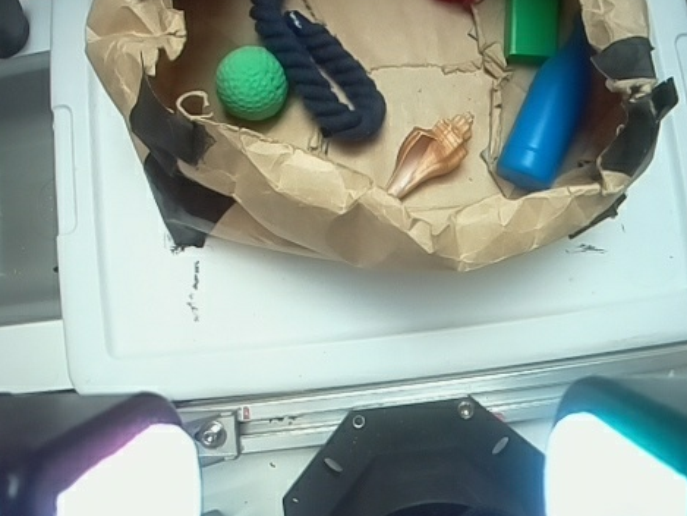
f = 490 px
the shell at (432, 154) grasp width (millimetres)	33
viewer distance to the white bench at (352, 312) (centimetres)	29.0
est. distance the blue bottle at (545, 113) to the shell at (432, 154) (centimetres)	6.8
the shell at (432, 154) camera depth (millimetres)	287
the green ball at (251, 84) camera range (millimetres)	269
